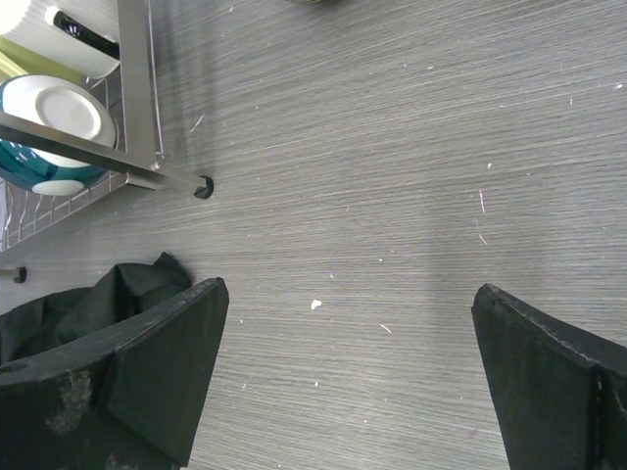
Suppose the ribbed white mug were carried across to the other side of the gripper. Would the gripper then be to the left of it, as the camera sees it?
=> yes
Would the black cloth near <57, 318> be left of centre in a horizontally flipped copy of this image?
=> no
To slide the bowl near <39, 98> away from the centre of the photo, which side of it should you push on, right or left?
=> right
Sliding the ribbed white mug straight sideways out of the frame, which way is the shorter trip, left or right?
=> left
